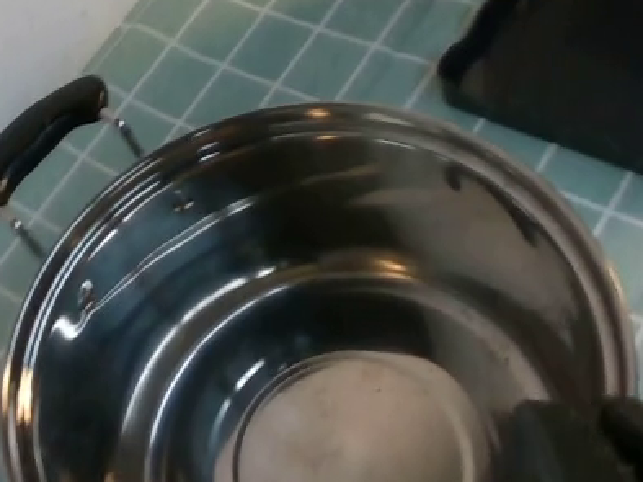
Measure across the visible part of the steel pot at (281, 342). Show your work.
True size ≈ 23.8 cm
Edge pixels: (10, 353), (632, 353)
Apparent size = 632 - 10 = 622 px
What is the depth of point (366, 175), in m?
0.440
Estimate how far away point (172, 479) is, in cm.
47.3
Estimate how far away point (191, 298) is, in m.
0.487
